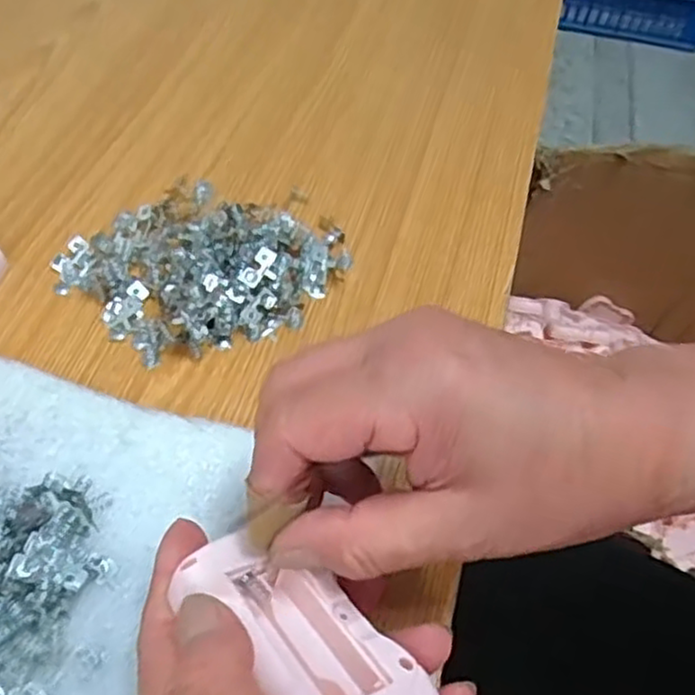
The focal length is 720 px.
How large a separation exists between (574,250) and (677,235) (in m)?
0.145

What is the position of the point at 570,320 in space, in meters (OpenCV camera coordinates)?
(0.354, -0.042, 1.182)

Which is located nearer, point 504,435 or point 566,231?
point 504,435

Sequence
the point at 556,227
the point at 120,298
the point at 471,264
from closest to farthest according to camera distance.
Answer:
the point at 120,298 → the point at 471,264 → the point at 556,227

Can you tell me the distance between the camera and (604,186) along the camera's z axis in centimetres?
103.6

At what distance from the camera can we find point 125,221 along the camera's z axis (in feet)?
1.269

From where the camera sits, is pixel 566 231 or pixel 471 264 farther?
pixel 566 231

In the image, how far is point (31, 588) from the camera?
24.5 cm

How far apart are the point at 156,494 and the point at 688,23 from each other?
2.117m

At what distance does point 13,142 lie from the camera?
0.431m

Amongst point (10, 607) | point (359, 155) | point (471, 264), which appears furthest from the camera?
point (359, 155)

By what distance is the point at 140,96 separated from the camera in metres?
0.469

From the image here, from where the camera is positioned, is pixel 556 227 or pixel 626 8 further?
pixel 626 8

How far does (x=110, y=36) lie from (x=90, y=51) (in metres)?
0.021

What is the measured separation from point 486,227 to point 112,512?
0.255 metres

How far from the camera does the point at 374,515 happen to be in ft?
0.701

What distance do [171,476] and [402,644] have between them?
119 mm

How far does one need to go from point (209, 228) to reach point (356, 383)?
193 millimetres

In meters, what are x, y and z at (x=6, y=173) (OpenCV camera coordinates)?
(-0.201, -0.102, 0.412)

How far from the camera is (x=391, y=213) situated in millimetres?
417

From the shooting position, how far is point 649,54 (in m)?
1.979

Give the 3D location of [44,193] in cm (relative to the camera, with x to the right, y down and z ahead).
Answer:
(-17.6, -8.9, 40.8)

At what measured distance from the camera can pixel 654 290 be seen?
47.74 inches
